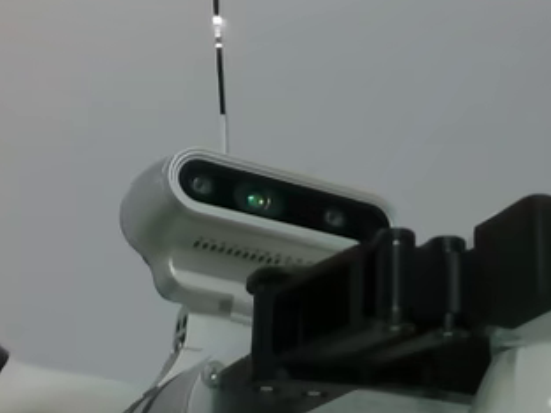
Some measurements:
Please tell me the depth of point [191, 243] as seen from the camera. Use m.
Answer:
Point [191, 243] sits about 0.326 m away.
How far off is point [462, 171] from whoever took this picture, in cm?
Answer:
It's 81.2 cm away.
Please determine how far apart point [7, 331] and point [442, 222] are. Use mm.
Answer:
Close to 332 mm.
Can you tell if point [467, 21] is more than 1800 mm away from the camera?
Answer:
No
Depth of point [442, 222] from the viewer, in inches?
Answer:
Close to 32.0 in.
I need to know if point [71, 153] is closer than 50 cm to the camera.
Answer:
No
